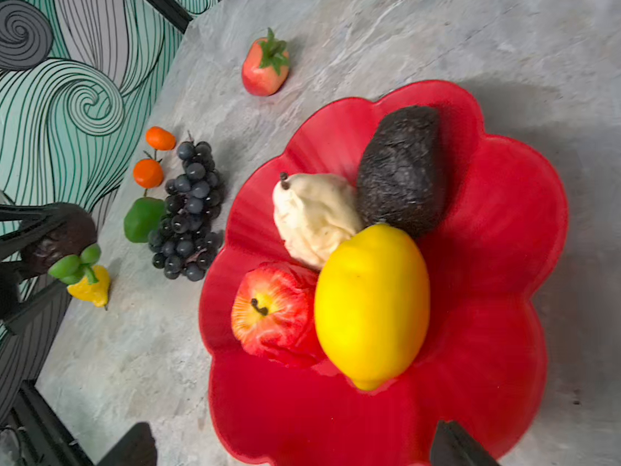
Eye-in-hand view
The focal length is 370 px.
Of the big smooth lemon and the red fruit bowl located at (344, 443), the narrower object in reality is the big smooth lemon.
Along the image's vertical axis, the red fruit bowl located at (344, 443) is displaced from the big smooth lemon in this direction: down.
